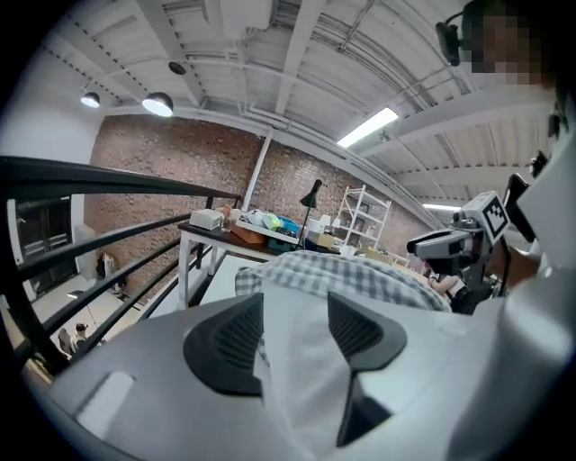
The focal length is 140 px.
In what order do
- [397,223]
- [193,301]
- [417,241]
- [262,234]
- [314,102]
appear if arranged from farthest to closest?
1. [397,223]
2. [314,102]
3. [193,301]
4. [262,234]
5. [417,241]

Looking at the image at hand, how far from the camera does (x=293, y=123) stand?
2.179 m

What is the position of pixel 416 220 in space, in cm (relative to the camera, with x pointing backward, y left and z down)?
(-397.7, -456.4, -27.9)

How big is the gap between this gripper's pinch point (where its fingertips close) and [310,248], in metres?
0.852

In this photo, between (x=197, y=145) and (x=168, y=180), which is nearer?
(x=168, y=180)

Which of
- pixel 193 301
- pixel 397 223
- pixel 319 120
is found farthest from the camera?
pixel 397 223

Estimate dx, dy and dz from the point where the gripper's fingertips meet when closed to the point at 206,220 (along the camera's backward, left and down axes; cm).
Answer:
(-60.7, 50.4, -9.8)

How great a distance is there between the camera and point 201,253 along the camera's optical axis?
4.217ft

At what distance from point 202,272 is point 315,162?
9.879 feet

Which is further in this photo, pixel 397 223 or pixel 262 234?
pixel 397 223

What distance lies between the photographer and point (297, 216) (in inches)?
121.22

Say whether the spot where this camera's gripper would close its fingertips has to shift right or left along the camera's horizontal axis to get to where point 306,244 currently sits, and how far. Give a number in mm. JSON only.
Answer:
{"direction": "right", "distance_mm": 103}

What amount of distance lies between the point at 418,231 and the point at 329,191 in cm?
420.7

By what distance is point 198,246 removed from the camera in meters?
1.243

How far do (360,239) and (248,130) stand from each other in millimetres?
3898

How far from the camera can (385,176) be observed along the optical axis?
9.645 ft

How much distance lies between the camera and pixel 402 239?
155.35 inches

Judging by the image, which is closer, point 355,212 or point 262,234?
point 262,234

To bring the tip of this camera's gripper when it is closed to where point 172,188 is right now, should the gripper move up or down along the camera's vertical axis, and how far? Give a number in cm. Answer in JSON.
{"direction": "up", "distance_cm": 25.6}

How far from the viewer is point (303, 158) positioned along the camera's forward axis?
9.478ft

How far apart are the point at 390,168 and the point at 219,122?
4.384m

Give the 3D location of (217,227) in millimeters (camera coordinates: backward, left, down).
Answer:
(-828, 489, -3)

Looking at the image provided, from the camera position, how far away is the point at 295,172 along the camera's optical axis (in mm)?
2907

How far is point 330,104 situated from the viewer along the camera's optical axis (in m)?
1.831

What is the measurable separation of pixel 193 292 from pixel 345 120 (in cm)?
342.2

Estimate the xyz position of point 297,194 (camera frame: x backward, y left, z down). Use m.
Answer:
(-2.995, -0.125, -0.757)

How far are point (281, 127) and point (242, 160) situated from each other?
3.468ft
